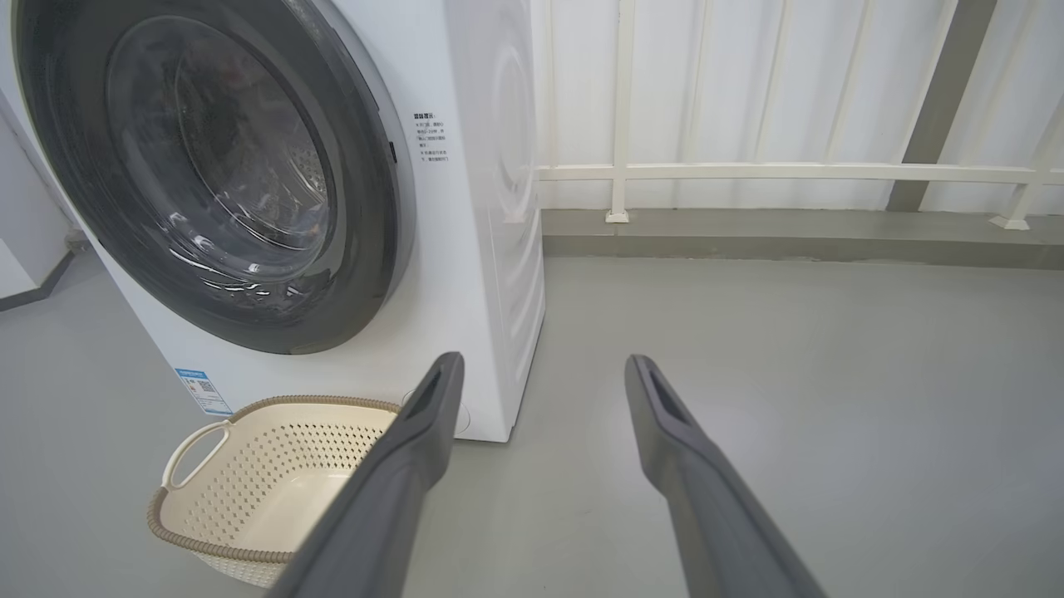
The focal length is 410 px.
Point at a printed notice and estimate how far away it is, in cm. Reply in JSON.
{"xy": [430, 125], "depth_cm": 39.7}
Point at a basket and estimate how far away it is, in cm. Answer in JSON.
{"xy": [238, 513], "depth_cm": 54.5}
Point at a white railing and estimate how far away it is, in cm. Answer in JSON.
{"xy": [655, 171], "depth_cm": 116.2}
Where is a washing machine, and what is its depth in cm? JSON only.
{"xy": [283, 142], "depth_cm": 48.5}
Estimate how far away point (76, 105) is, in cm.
42.9
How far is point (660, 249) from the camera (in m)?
1.236
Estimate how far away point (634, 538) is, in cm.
50.3
